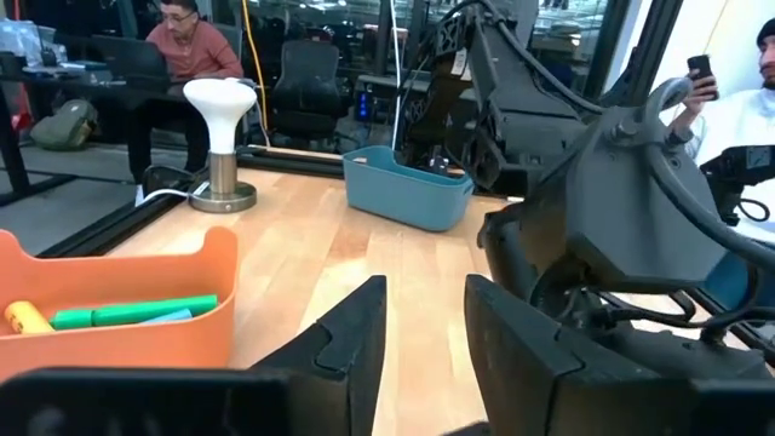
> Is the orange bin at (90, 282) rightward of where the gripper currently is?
no
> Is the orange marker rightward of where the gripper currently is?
no
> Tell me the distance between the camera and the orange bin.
34.7 cm
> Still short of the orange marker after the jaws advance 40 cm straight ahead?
no
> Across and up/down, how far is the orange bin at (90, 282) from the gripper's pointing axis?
left 28.0 cm / down 11.4 cm
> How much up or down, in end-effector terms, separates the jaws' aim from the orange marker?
down 12.4 cm
